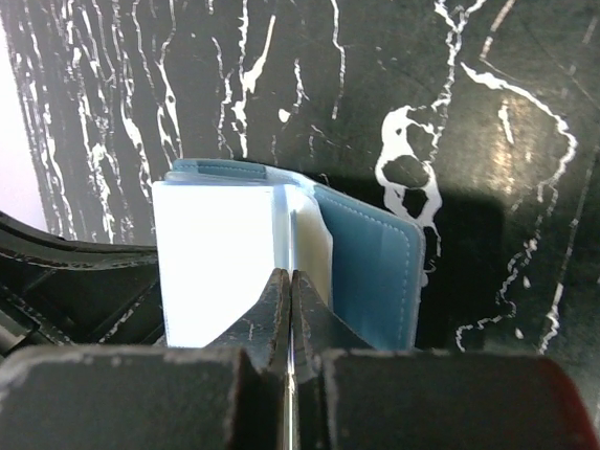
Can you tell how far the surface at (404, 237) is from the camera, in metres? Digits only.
0.121

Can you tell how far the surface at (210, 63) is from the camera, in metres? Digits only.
0.203

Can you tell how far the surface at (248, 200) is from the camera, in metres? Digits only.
0.173

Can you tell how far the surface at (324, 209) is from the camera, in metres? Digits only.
0.155

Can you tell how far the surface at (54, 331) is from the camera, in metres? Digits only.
0.174

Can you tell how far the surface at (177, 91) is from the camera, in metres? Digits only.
0.232

